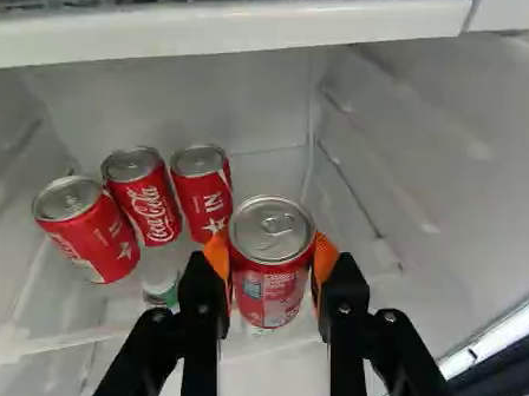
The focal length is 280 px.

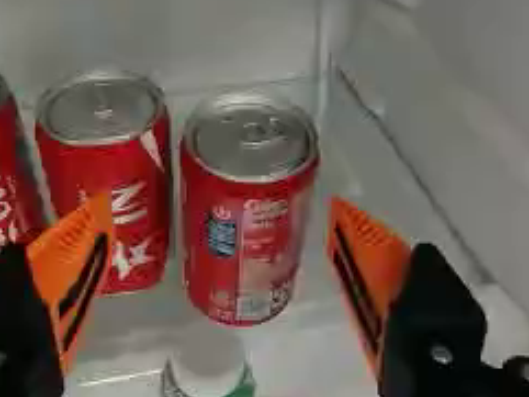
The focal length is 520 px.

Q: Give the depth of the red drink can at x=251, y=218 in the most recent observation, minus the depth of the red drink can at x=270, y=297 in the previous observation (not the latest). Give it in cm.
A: 5.6 centimeters.
